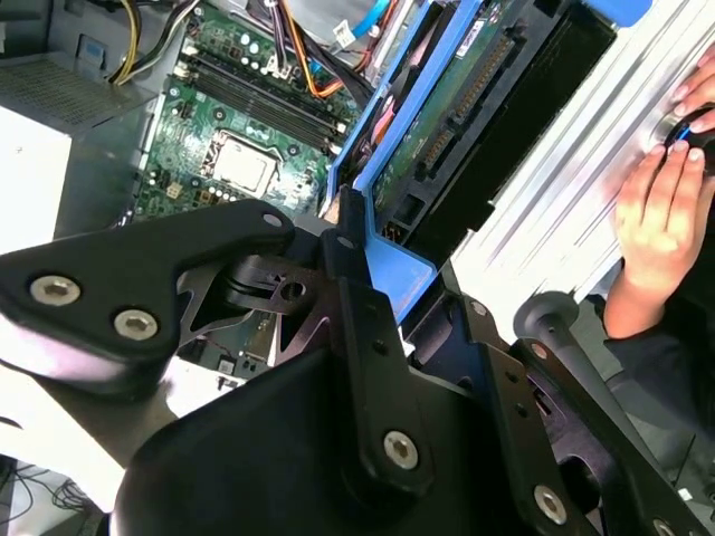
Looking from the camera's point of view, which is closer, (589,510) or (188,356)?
(589,510)

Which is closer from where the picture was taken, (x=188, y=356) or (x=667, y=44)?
(x=188, y=356)

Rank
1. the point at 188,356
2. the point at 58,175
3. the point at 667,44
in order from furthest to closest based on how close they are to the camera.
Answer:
the point at 667,44 > the point at 188,356 > the point at 58,175

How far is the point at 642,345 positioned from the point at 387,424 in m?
0.66

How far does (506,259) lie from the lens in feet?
1.70

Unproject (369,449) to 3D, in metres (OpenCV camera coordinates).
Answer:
(0.002, 0.026, 0.062)

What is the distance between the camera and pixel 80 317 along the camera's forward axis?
0.06m

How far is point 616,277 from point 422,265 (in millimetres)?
552

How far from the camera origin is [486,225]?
19.48 inches

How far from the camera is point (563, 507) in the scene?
0.07 meters

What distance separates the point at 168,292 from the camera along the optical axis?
7.4 cm

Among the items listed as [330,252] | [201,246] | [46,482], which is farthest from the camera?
[46,482]

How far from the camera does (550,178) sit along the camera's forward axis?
18.45 inches

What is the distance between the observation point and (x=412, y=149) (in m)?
0.14

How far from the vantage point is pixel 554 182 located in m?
0.47

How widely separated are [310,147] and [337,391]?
379 millimetres

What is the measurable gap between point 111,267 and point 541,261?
51.7 cm

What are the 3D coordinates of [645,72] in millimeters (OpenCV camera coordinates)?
(276, -185, 418)

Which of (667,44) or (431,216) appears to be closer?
(431,216)

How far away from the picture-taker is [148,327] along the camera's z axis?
0.07 metres

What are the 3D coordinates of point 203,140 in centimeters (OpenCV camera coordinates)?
(-14.6, -12.0, 42.1)

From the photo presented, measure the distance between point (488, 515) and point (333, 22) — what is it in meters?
0.41

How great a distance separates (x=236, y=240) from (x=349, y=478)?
54mm
